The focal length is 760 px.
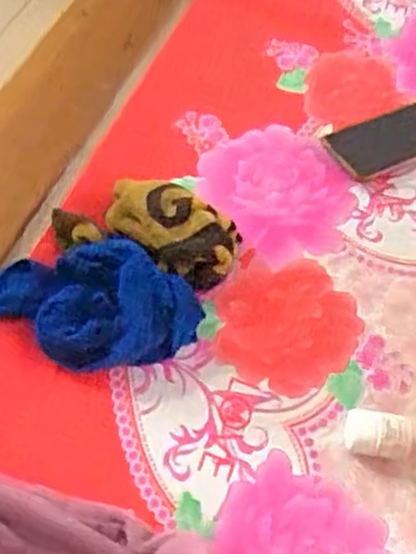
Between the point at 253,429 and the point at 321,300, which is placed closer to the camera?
the point at 253,429

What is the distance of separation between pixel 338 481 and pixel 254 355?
0.14 meters

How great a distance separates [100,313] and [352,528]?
28.8 cm

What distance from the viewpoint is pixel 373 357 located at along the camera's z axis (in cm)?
76.8

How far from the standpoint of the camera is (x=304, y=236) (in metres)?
0.82

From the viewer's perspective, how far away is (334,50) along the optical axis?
958 mm

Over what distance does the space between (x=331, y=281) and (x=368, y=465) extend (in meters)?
0.19

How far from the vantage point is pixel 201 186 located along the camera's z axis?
83.4 cm

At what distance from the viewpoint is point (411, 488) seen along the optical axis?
708 millimetres

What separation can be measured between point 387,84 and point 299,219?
24.6cm

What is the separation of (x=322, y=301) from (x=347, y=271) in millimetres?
47

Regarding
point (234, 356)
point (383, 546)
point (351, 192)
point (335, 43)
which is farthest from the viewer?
point (335, 43)

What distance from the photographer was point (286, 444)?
715 mm

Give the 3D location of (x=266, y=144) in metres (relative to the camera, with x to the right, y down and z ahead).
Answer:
(0.068, -0.155, 0.884)

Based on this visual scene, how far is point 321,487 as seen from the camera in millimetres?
694

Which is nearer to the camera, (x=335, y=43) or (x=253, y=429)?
(x=253, y=429)

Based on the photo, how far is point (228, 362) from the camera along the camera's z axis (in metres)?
0.74

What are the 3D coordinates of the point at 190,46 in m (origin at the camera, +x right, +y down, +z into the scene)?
(-0.023, -0.301, 0.977)

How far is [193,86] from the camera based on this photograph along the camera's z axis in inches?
37.52

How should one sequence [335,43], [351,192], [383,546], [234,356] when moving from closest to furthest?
1. [383,546]
2. [234,356]
3. [351,192]
4. [335,43]

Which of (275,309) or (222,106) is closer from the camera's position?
(275,309)

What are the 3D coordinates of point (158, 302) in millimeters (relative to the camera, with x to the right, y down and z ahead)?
(-48, 24, 726)

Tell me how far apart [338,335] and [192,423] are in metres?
0.18
